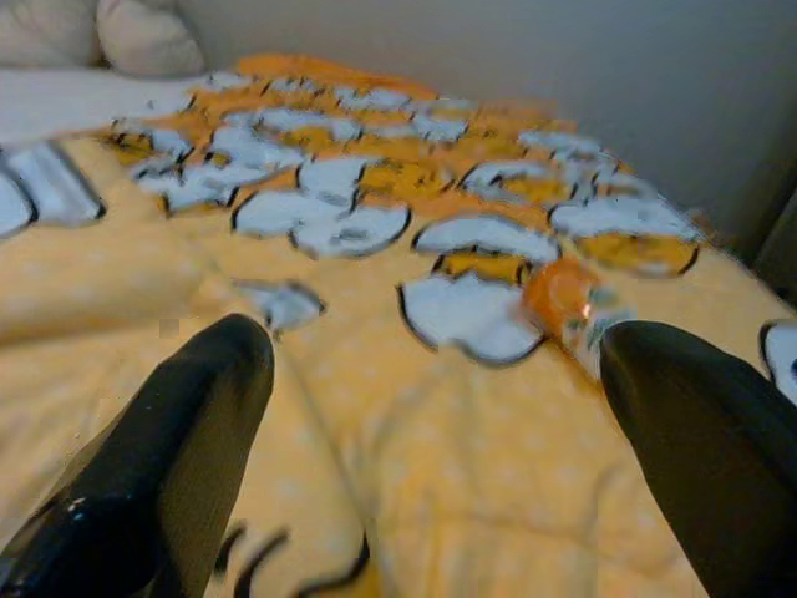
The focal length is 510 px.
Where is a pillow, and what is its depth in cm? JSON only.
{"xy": [137, 21], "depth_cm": 109.6}
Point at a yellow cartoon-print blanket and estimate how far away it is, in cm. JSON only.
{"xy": [371, 214], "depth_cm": 48.8}
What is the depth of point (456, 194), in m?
0.56
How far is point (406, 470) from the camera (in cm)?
24.6
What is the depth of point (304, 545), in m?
0.18
